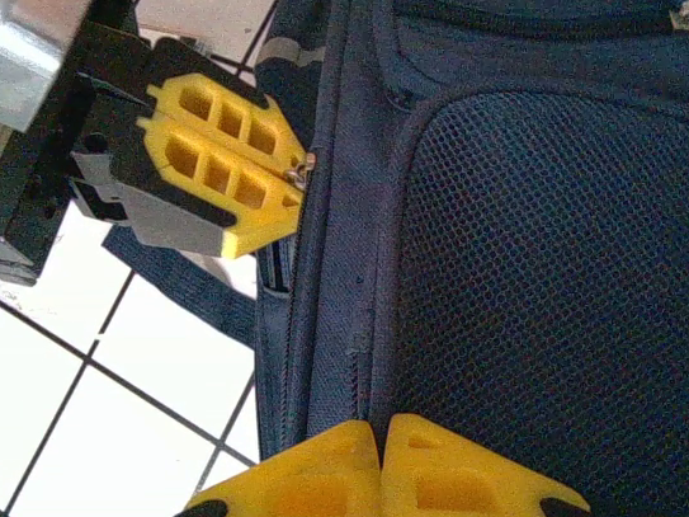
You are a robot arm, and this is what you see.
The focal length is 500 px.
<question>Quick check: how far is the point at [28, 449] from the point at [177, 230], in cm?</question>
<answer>It's about 22.1 cm.</answer>
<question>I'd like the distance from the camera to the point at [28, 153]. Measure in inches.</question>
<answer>I'd estimate 5.3 in.</answer>
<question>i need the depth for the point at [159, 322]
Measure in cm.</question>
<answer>Approximately 29.5 cm.</answer>
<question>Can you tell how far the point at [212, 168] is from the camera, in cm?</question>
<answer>Around 16.2 cm.</answer>
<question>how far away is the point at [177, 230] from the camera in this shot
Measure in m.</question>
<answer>0.170 m.</answer>
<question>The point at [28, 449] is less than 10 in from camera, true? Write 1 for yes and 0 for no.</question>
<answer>0</answer>
